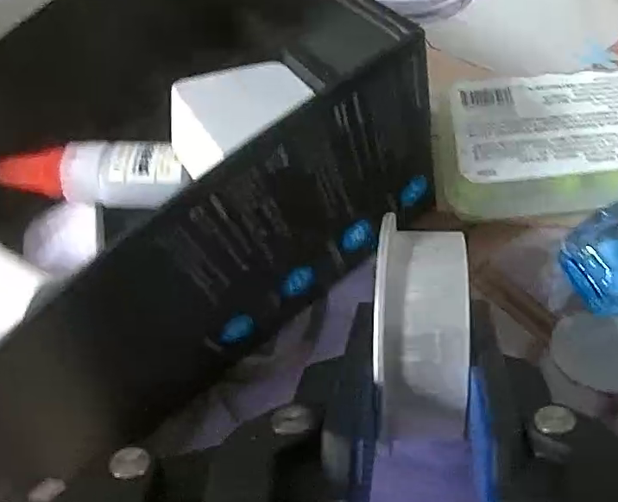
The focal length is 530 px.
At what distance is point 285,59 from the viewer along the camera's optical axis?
0.175m

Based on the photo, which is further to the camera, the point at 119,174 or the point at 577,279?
the point at 119,174

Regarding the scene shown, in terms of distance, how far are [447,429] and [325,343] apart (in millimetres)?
60

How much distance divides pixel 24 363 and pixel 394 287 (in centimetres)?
8.1

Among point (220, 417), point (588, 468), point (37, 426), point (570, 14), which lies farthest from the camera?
point (570, 14)

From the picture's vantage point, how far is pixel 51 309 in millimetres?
96

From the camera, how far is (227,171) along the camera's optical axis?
0.328ft

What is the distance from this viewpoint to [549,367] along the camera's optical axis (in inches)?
5.38

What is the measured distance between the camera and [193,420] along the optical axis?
0.509 ft

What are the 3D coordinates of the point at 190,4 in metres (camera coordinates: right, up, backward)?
(-0.049, 0.091, -0.184)

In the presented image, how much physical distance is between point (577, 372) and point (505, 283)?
0.115ft

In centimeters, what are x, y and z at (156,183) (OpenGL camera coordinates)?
(-5.2, 2.1, -17.2)

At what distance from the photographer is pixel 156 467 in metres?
0.078

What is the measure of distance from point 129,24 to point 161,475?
15.9 cm

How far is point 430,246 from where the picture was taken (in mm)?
108

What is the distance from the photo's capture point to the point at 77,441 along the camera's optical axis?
0.133 meters

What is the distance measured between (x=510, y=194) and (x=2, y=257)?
164mm

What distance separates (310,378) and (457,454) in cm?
6.0

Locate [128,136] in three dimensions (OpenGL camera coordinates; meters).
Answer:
(-0.075, 0.044, -0.205)

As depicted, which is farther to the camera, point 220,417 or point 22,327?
point 220,417

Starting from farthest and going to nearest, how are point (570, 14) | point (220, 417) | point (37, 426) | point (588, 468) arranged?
point (570, 14)
point (220, 417)
point (37, 426)
point (588, 468)

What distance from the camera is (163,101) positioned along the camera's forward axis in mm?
206

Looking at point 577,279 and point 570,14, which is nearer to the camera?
point 577,279
